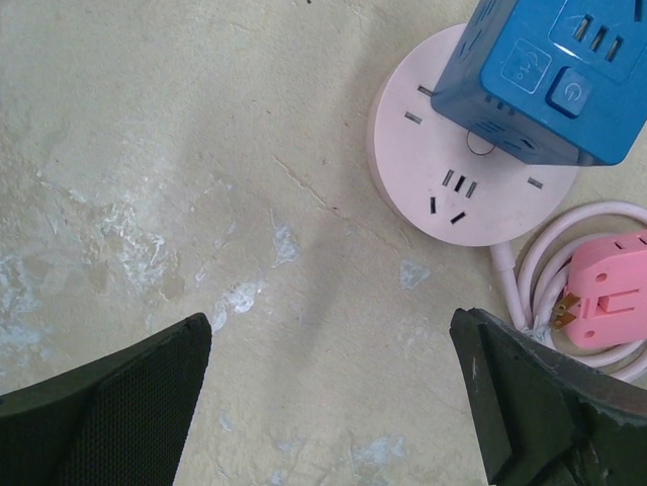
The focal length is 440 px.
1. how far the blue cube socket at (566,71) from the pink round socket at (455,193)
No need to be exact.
approximately 3 inches
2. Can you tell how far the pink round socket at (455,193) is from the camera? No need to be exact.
approximately 8 inches
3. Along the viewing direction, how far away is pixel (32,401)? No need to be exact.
approximately 3 inches
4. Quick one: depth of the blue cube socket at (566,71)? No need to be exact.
approximately 5 inches
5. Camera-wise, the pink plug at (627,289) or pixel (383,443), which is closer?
the pink plug at (627,289)
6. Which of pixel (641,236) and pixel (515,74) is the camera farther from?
pixel (641,236)
